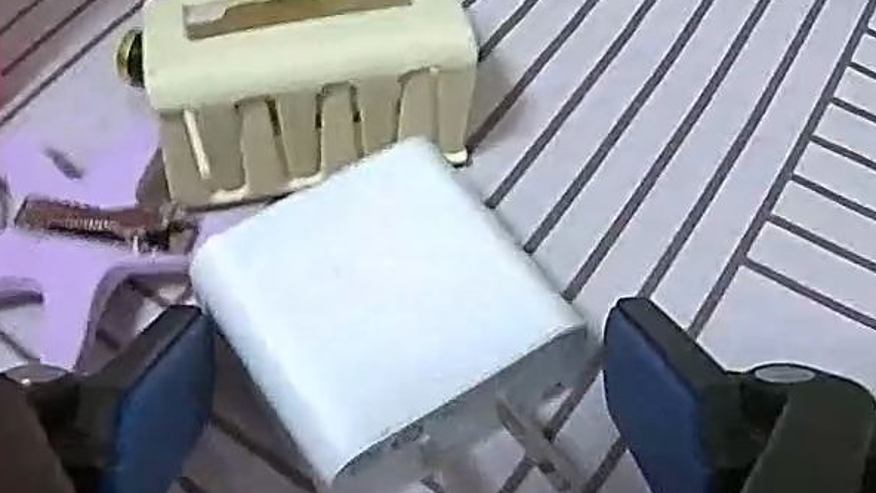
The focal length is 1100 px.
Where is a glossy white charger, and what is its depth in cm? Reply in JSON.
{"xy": [383, 316], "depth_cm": 15.1}
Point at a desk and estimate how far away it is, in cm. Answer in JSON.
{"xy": [790, 123], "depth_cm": 20.0}
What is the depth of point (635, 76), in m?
0.210
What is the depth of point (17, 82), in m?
0.214
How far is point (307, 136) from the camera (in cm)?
17.8
